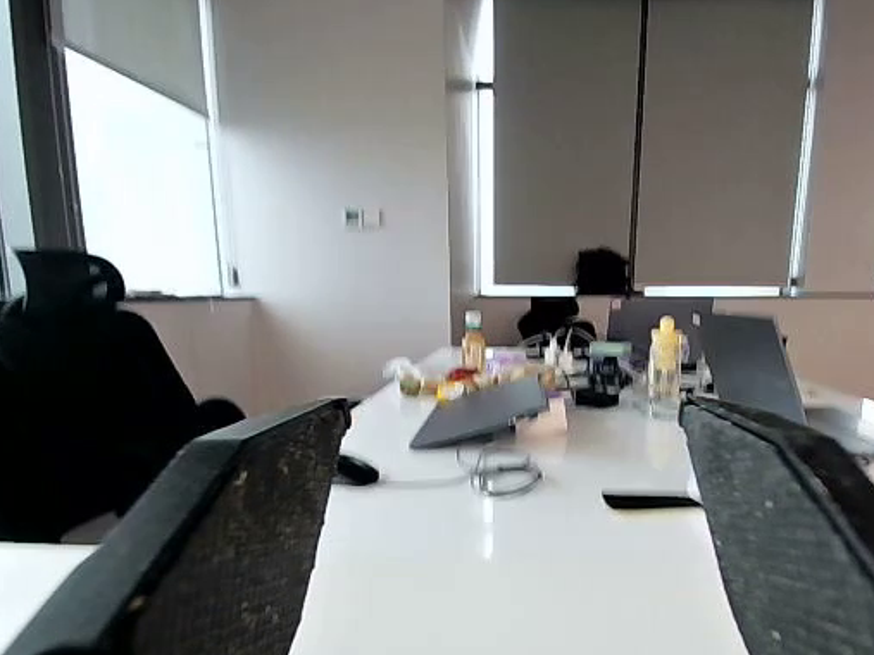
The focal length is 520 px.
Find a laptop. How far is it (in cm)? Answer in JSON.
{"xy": [476, 416], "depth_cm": 90.8}
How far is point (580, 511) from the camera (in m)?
0.616
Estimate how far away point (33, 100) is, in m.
1.520
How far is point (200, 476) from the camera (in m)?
0.064
